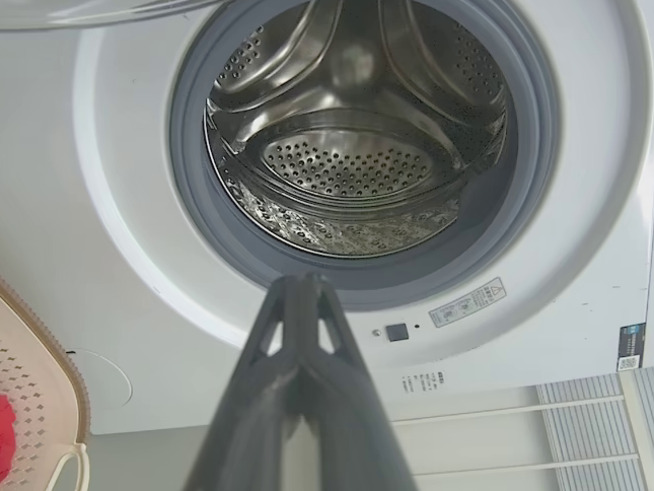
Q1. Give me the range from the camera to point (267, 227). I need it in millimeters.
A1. Approximately 568 millimeters

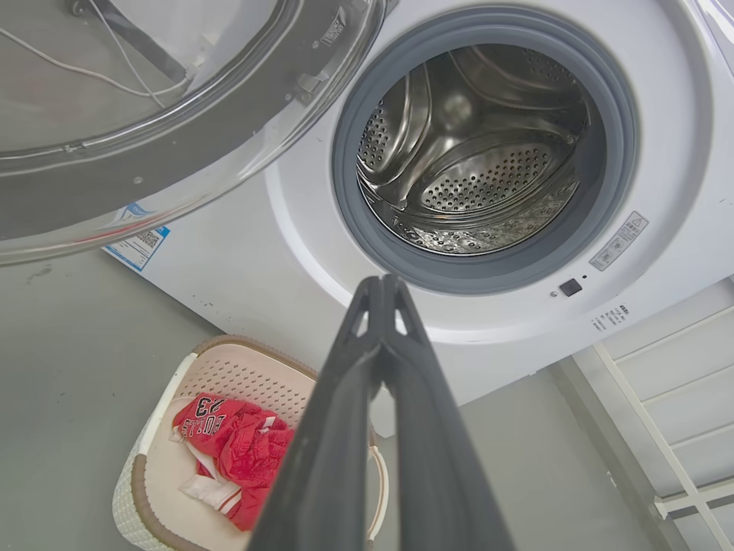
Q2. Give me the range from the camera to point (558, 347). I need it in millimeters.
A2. Approximately 537 millimeters

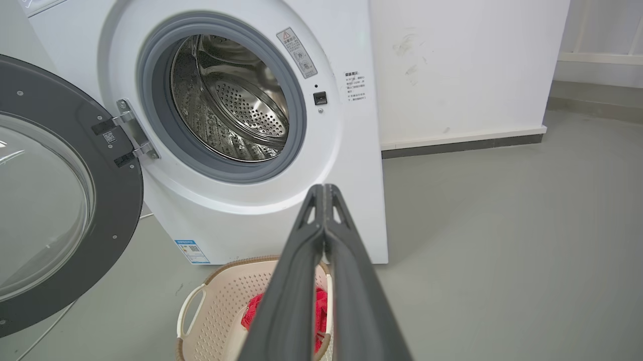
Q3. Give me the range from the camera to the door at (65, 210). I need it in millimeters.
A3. Approximately 436 millimeters

